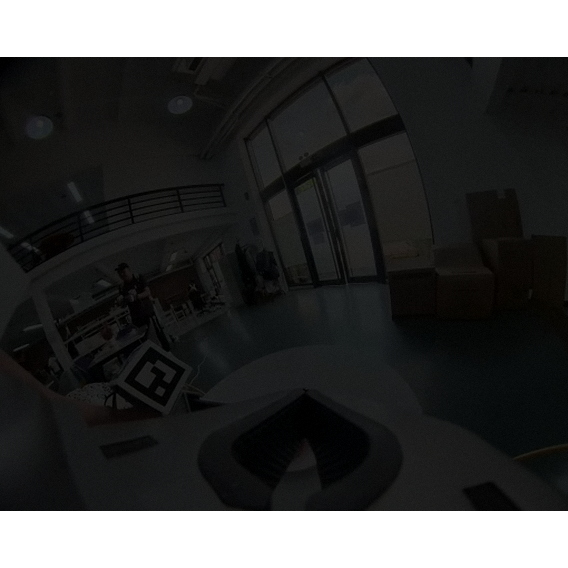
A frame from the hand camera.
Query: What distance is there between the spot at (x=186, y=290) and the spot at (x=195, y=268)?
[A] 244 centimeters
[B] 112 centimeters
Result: [B] 112 centimeters
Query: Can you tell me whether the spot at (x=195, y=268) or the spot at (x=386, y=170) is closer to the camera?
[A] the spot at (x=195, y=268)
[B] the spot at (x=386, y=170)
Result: [B] the spot at (x=386, y=170)
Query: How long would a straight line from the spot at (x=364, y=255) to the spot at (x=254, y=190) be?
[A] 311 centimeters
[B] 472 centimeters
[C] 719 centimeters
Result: [A] 311 centimeters
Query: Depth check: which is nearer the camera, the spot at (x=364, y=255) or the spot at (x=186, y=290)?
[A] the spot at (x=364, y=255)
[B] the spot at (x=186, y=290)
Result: [A] the spot at (x=364, y=255)
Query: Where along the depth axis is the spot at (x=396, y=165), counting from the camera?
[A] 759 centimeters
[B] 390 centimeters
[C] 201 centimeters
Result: [C] 201 centimeters
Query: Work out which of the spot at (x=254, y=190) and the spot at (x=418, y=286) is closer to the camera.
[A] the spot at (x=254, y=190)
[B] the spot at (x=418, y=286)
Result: [B] the spot at (x=418, y=286)
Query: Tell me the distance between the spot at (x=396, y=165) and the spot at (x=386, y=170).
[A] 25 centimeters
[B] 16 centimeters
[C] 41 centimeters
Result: [B] 16 centimeters
